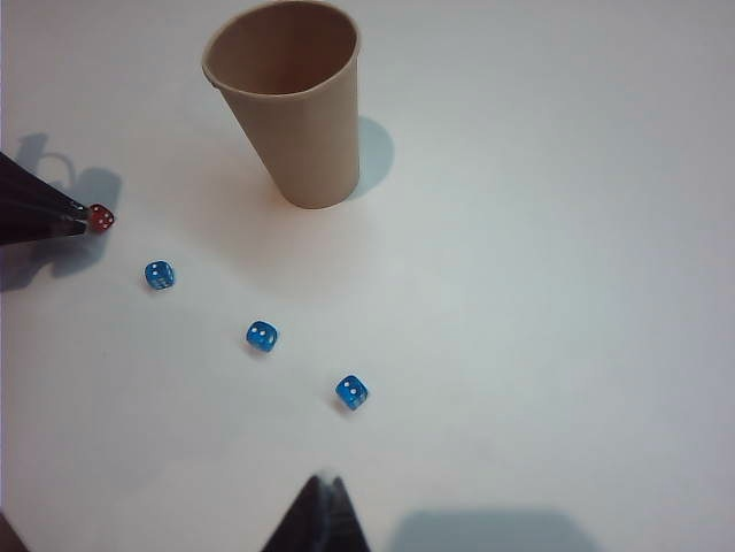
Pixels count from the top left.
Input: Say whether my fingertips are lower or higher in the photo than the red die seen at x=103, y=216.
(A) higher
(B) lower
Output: B
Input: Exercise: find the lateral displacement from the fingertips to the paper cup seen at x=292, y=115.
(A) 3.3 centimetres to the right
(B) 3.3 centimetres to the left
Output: B
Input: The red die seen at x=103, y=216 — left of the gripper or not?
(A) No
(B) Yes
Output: B
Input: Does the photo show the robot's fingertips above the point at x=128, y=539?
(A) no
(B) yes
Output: B
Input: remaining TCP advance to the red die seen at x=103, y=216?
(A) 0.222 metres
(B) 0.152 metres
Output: A
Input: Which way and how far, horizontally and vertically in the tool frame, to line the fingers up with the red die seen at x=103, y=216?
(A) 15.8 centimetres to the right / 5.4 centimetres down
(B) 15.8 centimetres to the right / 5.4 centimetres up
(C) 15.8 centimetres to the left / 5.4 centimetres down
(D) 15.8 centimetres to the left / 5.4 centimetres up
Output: C
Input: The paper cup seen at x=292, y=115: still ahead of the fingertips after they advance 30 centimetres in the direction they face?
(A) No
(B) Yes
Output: A
